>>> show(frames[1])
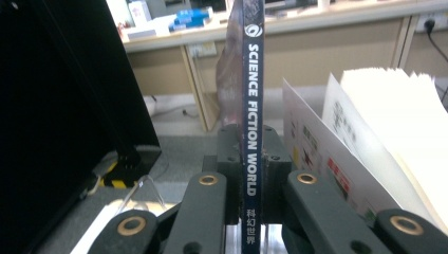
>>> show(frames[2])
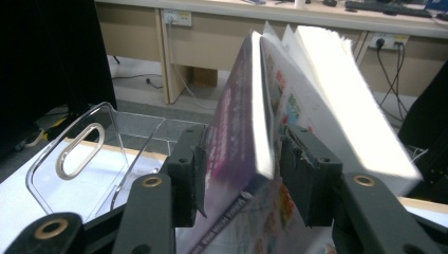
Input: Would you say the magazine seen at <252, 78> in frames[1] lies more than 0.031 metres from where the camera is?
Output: yes
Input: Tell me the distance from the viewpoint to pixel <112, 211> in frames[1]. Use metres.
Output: 0.441 metres
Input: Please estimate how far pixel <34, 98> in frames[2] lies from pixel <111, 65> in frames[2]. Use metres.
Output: 1.011 metres
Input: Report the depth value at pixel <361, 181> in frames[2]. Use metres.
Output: 0.067 metres
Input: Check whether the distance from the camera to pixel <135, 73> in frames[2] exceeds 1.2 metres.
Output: yes
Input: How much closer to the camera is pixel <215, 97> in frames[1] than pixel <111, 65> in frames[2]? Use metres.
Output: 0.413 metres
